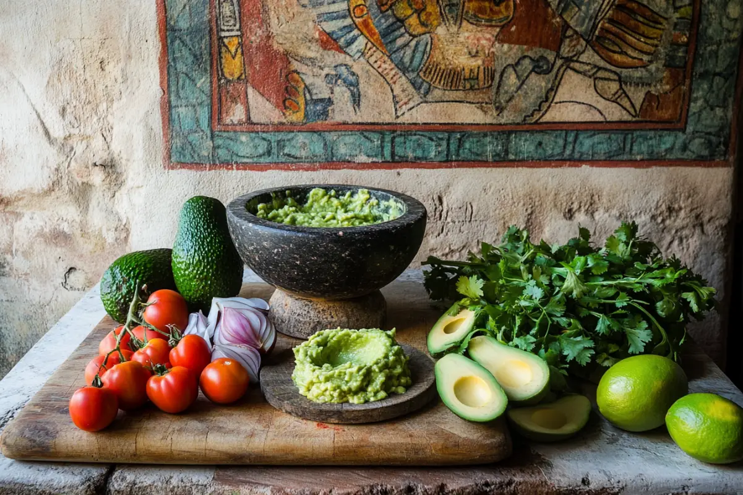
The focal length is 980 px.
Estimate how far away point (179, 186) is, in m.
1.147
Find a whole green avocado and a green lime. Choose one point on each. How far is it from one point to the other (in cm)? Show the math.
Whole green avocado: pixel (205, 254), depth ≈ 94.8 cm
Green lime: pixel (640, 391), depth ≈ 77.0 cm
Difference in the image plane ≈ 38.9 cm
Depth difference = 94.8 - 77.0 = 17.8 cm
Straight-line distance = √(difference in the image plane² + depth difference²) = √(38.9² + 17.8²) = 42.8 cm
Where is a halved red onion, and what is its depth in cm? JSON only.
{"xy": [250, 316], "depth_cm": 87.3}
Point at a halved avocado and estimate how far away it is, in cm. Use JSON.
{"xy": [551, 418], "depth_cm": 80.1}
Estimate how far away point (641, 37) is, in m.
1.094
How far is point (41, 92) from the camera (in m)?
1.123
